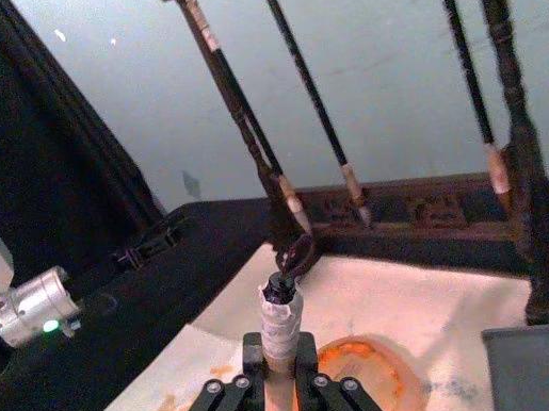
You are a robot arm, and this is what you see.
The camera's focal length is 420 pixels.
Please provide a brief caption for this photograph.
Gripper holding a white-wrapped handle

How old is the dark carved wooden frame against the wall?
The photograph cannot show its age.

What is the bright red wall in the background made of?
The wall is pale blue-grey, not red; its material is unclear.

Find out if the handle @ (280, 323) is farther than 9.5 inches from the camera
no

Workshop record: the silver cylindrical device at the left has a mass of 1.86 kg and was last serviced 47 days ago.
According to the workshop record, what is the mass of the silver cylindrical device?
The recorded mass of the silver cylindrical device is 1.86 kg.

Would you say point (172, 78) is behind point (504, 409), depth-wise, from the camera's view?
yes

